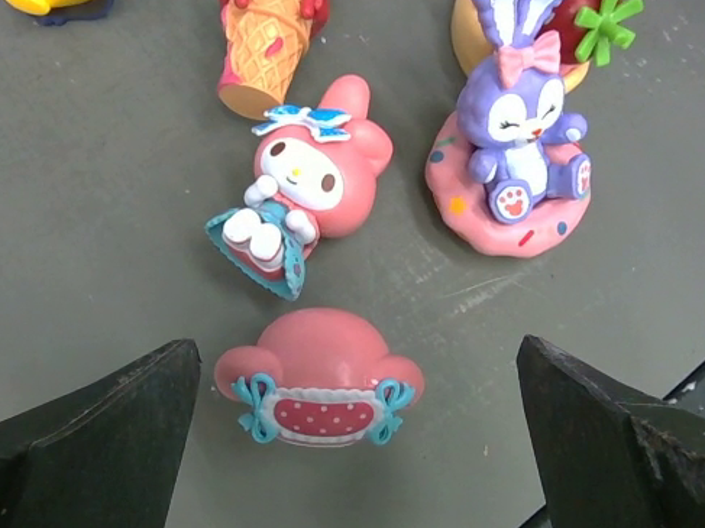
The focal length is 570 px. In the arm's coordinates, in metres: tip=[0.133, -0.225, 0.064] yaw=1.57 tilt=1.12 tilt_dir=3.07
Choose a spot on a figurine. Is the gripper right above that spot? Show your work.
Figurine: at (320, 381)
Spot straight below the gripper: (354, 353)
Gap right in the picture: about -0.009 m
Gap up in the picture: about -0.007 m
Picture right, in the arm's axes = (cos(yaw), sin(yaw)) = (cos(1.57), sin(1.57)) = (0.001, 1.000)
Picture up, in the arm's axes = (-sin(yaw), cos(yaw)) = (-1.000, 0.001)
Move = gap right * picture right + gap up * picture up = -0.009 * (0.001, 1.000) + (-0.007) * (-1.000, 0.001) = (0.007, -0.009) m
Goal = tip + move = (0.133, -0.225) + (0.007, -0.009) = (0.140, -0.234) m
Distance to move = sqrt(0.007^2 + (-0.009)^2) = 0.011 m
Lined up (within 0.02 m)? 0.011 < 0.02, so yes
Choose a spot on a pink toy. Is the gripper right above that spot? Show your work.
Pink toy: at (549, 224)
Spot straight below the gripper: (354, 353)
Gap right in the picture: about 0.074 m
Gap up in the picture: about 0.050 m
Picture right, in the arm's axes = (cos(yaw), sin(yaw)) = (cos(1.57), sin(1.57)) = (0.001, 1.000)
Picture up, in the arm's axes = (-sin(yaw), cos(yaw)) = (-1.000, 0.001)
Move = gap right * picture right + gap up * picture up = 0.074 * (0.001, 1.000) + 0.050 * (-1.000, 0.001) = (-0.050, 0.074) m
Goal = tip + move = (0.133, -0.225) + (-0.050, 0.074) = (0.083, -0.151) m
Distance to move = sqrt((-0.050)^2 + 0.074^2) = 0.089 m
Lined up (within 0.02 m)? 0.089 >= 0.02, so no
